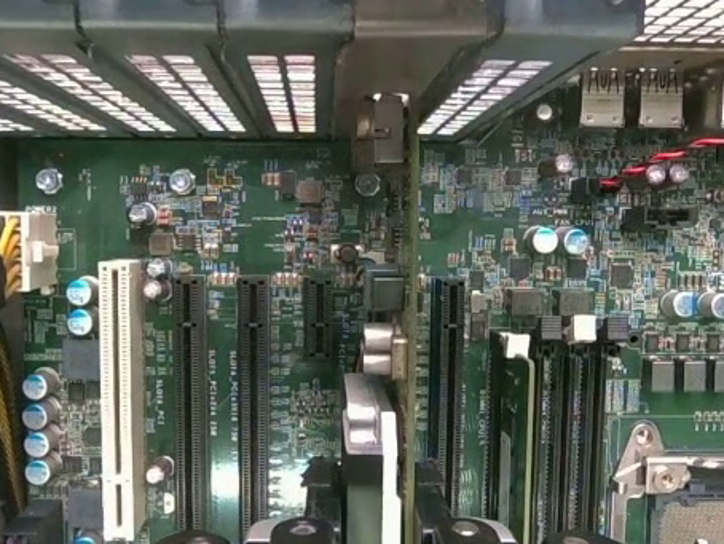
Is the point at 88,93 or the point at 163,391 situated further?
the point at 163,391

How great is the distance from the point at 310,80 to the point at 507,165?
100 millimetres

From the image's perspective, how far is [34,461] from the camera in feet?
0.631

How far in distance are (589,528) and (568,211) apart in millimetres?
106

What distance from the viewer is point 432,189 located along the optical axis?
7.98 inches

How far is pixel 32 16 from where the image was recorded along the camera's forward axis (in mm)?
87

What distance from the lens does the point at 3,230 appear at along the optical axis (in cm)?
16.8

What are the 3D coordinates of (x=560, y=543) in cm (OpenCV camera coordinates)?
(3.1, 4.3, 10.0)

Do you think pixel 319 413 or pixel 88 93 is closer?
pixel 88 93

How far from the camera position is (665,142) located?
0.204m

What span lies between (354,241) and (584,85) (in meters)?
0.083

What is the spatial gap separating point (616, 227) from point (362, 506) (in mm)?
130

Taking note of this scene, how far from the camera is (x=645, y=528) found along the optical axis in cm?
21.3

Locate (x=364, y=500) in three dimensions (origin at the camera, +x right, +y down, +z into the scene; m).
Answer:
(0.000, 0.047, 0.129)

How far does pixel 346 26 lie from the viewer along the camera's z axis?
92mm

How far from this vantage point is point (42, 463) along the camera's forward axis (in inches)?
7.59

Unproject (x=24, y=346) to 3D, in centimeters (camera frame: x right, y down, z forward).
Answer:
(-10.9, 2.4, 19.7)

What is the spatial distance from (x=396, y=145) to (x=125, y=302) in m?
0.098

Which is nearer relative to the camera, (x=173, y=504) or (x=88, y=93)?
(x=88, y=93)

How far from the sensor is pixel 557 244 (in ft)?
0.670
